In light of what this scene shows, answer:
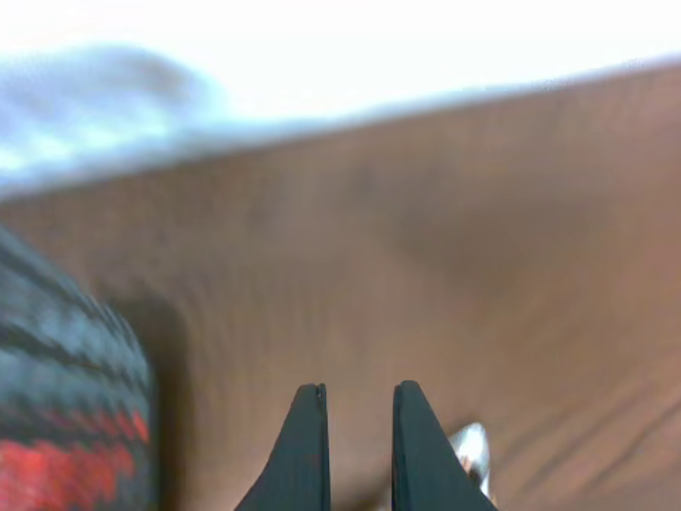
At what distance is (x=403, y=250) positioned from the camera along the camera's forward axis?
1.318ft

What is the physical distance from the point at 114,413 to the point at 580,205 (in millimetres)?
395

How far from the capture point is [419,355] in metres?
0.363

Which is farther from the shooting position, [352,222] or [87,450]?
[352,222]

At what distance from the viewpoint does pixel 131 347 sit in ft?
1.090

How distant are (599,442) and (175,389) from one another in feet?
1.065

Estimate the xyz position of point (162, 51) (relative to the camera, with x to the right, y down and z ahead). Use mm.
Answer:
(-133, -152, 350)

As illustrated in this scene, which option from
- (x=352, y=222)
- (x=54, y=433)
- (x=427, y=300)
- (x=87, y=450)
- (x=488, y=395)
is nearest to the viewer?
(x=54, y=433)

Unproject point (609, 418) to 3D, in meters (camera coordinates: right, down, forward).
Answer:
(0.198, 0.120, 0.326)

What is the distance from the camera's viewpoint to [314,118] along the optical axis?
1.444ft

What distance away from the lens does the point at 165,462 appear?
0.352m

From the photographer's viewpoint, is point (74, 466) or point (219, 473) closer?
point (74, 466)

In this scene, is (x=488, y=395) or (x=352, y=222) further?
(x=352, y=222)

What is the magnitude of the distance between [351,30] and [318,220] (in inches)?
6.33

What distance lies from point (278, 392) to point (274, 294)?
0.270ft

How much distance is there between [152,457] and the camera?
12.92 inches

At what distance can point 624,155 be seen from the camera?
41.5cm

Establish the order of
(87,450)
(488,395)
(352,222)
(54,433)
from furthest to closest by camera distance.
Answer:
(352,222)
(488,395)
(87,450)
(54,433)

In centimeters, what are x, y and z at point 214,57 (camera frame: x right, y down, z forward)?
(-9.7, -15.4, 36.1)

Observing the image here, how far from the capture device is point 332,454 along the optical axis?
13.39 inches

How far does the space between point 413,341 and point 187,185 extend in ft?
0.866

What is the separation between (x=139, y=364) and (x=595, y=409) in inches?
13.14

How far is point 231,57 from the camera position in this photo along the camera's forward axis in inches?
14.32
